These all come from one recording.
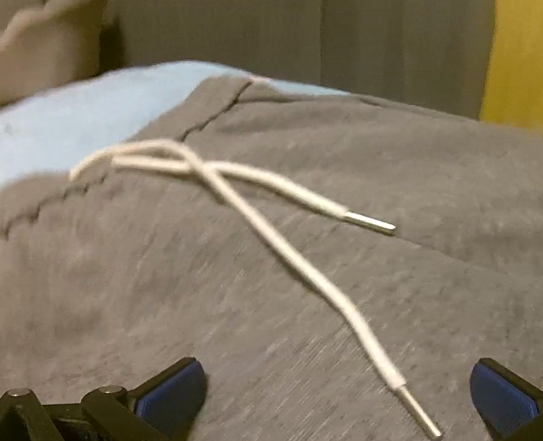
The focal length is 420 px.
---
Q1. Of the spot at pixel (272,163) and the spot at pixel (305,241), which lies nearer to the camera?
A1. The spot at pixel (305,241).

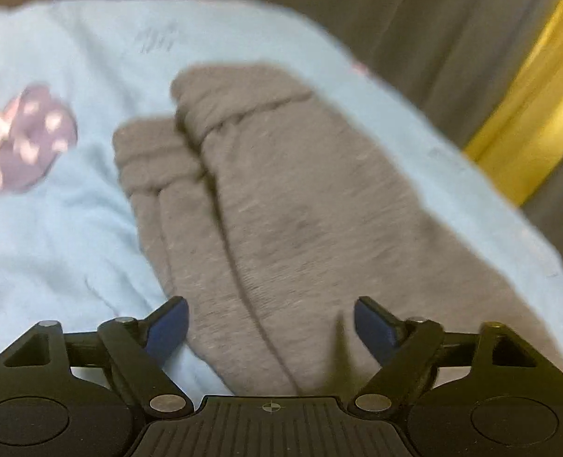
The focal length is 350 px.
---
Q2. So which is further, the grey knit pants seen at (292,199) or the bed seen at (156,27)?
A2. The bed.

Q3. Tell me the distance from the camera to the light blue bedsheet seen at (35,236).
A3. 16.1 centimeters.

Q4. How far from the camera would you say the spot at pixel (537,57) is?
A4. 75.2 centimeters.

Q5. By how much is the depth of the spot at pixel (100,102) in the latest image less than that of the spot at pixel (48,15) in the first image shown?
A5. 76.0 centimeters.

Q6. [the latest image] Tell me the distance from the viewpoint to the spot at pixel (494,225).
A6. 37.2 centimeters.

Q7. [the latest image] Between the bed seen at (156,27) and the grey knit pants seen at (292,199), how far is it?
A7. 29.9 centimeters.

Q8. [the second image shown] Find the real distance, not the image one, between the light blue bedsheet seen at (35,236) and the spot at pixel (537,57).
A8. 121.2 centimeters.

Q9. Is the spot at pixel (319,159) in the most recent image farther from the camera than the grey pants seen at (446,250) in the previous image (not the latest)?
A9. Yes.

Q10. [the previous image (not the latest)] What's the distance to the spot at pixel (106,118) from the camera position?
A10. 37.8 centimeters.

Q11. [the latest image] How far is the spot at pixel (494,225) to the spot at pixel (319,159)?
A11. 28.7 centimeters.

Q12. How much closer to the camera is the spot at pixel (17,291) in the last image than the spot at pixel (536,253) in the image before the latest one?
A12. 2.1 centimeters.

